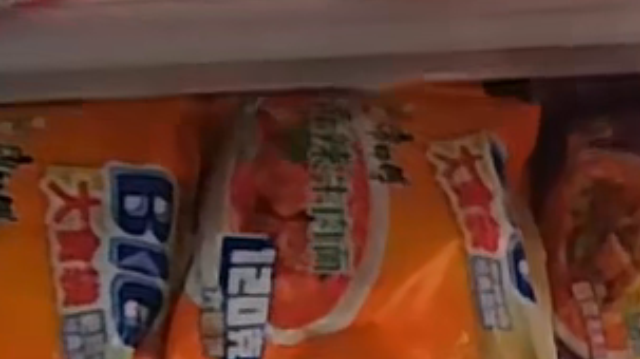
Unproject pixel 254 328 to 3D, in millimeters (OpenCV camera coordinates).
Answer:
(-27, 61, 496)

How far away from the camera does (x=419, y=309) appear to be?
494 millimetres

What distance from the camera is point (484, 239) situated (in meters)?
0.511

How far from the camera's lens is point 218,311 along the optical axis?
1.635ft

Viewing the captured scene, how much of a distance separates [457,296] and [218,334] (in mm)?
99

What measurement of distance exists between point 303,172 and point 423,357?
0.324 feet

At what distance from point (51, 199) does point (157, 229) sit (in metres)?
0.048

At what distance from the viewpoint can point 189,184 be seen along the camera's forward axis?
54.5 cm

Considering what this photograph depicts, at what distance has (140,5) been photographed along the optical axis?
14.66 inches

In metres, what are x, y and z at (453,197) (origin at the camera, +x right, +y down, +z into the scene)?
(0.058, 0.008, 0.522)

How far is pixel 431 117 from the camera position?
22.39 inches

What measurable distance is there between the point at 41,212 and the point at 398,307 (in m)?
0.160

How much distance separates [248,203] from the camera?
521 mm

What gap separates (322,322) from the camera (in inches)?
19.55

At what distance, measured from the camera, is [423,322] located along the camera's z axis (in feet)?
1.625

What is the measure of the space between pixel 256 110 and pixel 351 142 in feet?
0.154

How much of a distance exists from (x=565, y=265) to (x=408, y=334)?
100 mm

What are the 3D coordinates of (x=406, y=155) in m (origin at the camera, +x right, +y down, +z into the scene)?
(0.039, -0.011, 0.544)
